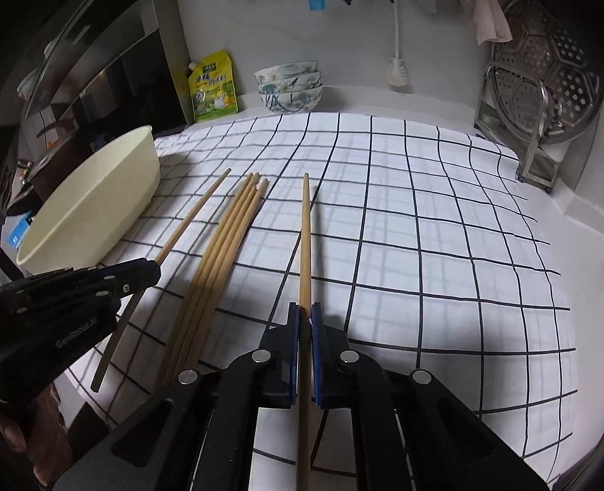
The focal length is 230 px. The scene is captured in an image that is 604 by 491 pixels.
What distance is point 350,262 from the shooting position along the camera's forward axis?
165 millimetres

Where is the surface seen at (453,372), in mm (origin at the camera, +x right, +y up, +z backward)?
(90, -69, -105)

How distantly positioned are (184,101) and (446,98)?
23.76 inches

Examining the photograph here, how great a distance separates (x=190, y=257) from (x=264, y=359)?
14.6cm

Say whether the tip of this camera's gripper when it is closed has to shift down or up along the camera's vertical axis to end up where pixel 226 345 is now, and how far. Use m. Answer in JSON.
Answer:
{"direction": "down", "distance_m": 0.020}

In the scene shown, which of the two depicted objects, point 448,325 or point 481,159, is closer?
point 448,325

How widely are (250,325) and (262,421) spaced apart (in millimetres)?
62

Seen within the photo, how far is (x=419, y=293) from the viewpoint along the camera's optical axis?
0.142 m

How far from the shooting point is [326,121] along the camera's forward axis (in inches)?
11.72

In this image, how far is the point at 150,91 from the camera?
376 mm

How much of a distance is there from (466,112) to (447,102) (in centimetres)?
4.7

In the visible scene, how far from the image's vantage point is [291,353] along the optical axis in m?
0.077

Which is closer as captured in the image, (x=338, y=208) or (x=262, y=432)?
(x=262, y=432)

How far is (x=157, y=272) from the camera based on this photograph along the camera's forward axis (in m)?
0.146

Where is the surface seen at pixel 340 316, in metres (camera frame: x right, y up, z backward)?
(0.023, -0.037, -0.140)

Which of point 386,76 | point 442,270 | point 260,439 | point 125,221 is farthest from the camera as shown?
point 386,76

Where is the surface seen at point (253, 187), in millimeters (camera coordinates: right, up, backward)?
(-52, 72, -229)

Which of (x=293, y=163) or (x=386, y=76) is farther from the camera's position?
(x=386, y=76)

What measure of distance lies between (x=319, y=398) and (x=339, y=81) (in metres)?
0.528

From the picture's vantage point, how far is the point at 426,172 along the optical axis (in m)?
0.227

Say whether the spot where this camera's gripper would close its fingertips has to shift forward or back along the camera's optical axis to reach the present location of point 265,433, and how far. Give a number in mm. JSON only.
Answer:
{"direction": "back", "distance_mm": 31}

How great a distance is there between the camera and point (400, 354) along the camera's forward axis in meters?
0.120

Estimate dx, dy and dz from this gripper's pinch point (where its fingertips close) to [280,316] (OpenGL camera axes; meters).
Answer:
(-0.016, -0.001, -0.016)

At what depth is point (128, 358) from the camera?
0.127m

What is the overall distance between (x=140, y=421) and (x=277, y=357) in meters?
0.052

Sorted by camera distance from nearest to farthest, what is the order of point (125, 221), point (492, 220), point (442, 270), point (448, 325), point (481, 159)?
1. point (448, 325)
2. point (442, 270)
3. point (492, 220)
4. point (125, 221)
5. point (481, 159)

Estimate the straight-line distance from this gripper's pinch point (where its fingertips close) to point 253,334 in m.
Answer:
0.036
